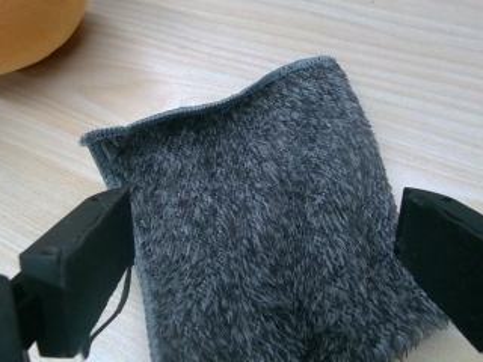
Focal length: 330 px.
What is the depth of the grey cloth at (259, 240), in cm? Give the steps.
Physical span: about 12.2 cm
Edge pixels: (140, 281), (392, 195)
Apparent span = sqrt((392 - 140)^2 + (281 - 195)^2) = 266 px
Depth = focal length * physical span / apparent span = 330 * 12.2 / 266 = 15.1 cm
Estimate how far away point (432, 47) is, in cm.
21.1
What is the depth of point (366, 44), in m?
0.217
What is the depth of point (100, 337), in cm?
15.7
